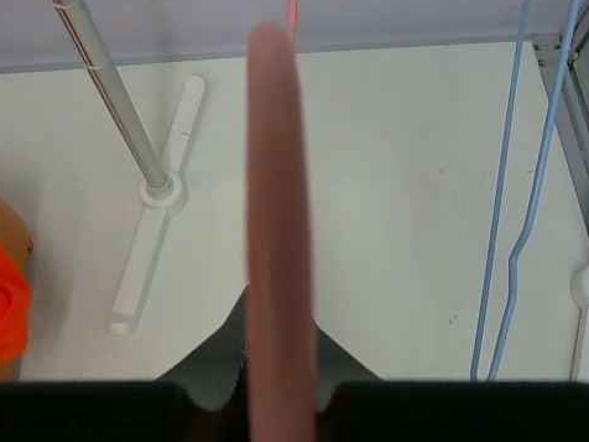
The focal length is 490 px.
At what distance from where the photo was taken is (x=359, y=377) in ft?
0.26

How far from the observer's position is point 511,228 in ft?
1.96

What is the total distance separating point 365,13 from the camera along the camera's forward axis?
0.70 m

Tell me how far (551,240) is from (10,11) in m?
0.78

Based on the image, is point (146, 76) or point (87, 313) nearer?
point (87, 313)

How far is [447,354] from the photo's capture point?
0.53 metres

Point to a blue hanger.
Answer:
(494,244)

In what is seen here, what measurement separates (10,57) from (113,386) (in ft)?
2.85

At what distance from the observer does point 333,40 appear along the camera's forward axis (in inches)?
29.06

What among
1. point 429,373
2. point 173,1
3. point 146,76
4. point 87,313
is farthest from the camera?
point 146,76

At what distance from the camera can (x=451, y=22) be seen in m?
0.72

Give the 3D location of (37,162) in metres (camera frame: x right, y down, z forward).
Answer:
(-0.359, -0.081, 0.664)

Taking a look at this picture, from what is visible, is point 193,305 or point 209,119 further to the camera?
point 209,119

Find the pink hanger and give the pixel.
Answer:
(277, 156)

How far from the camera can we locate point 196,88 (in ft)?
2.25

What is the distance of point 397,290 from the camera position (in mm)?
568

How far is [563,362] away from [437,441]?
1.926ft

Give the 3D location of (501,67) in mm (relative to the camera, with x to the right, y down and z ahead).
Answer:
(296, -219, 707)

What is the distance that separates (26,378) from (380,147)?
51.8 centimetres
